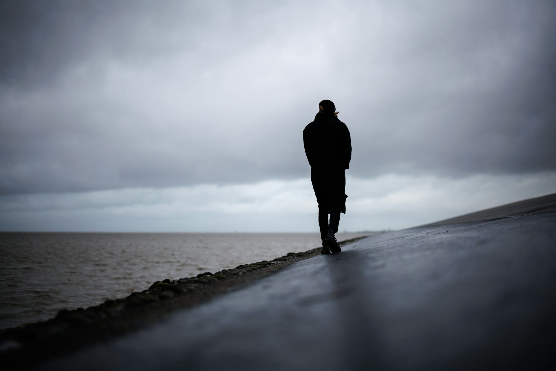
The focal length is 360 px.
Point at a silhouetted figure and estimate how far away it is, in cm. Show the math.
Position in the image: (328, 169)
Edges: (326, 99), (331, 251)
Span in the image = sqrt((331 - 326)^2 + (251 - 99)^2) = 152 px
True span ≈ 176.0 cm
Depth = focal length * true span / span in the image = 360 * 176.0 / 152 = 416.8 cm
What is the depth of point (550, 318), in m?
1.583
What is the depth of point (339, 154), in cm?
414.9
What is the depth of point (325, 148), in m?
4.093
